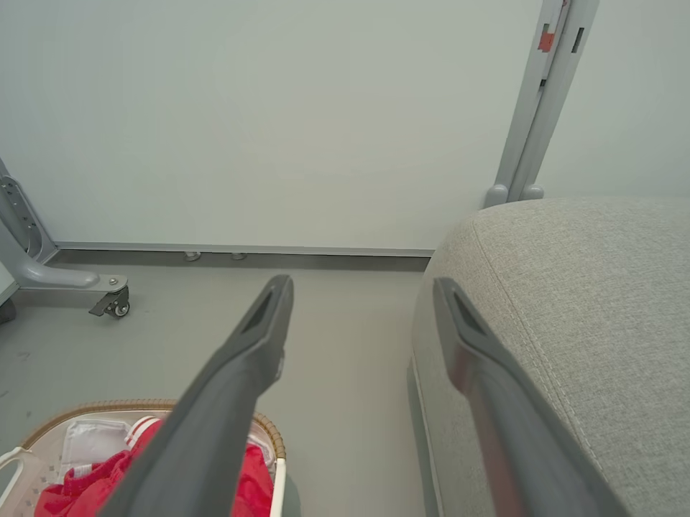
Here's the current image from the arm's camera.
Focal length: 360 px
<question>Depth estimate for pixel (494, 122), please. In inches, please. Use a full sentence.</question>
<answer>Measured from the camera, pixel (494, 122) is 24.0 in away.</answer>
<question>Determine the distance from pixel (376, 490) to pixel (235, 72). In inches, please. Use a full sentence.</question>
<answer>The actual distance between pixel (376, 490) and pixel (235, 72) is close to 26.3 in.</answer>
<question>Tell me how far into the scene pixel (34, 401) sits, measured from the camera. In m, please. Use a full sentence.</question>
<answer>Pixel (34, 401) lies at roughly 0.578 m from the camera.</answer>
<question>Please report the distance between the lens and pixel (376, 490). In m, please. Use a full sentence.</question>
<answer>Pixel (376, 490) appears at a camera distance of 0.475 m.</answer>
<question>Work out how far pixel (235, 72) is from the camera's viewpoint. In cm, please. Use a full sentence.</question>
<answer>The distance between the lens and pixel (235, 72) is 57.4 cm.</answer>
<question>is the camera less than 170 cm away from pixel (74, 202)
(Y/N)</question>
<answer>Y</answer>
